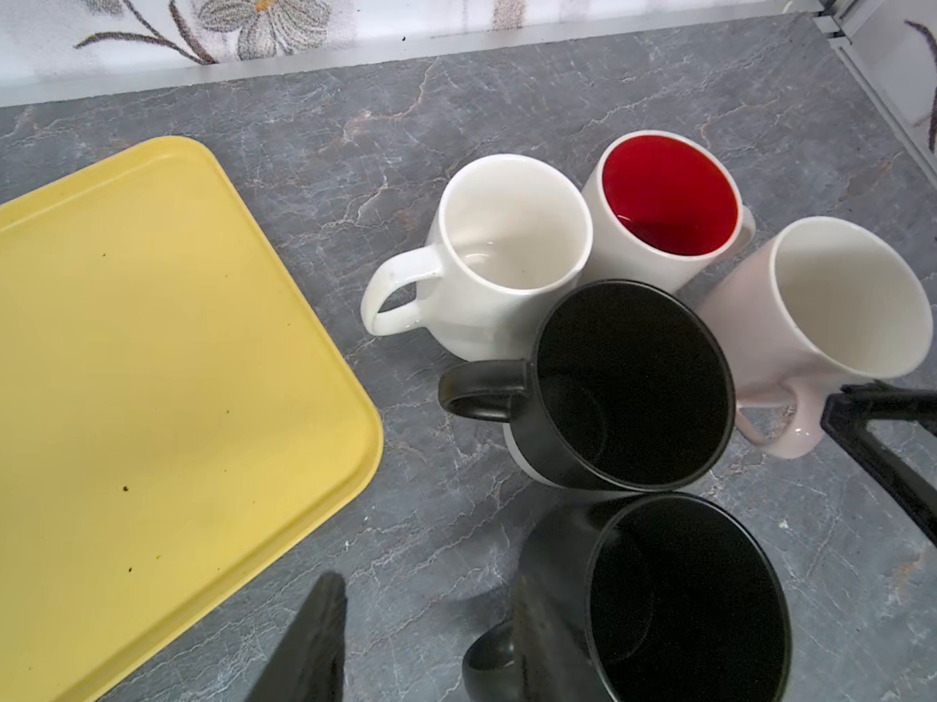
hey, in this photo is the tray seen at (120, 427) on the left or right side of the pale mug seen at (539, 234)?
left
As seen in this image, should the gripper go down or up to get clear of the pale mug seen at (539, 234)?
down
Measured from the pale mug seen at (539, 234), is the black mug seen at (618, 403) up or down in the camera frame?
down
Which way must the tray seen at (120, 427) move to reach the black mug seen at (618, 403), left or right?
right
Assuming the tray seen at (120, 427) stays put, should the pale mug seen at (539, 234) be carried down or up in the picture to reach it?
down
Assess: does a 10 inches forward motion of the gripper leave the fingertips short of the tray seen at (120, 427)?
no
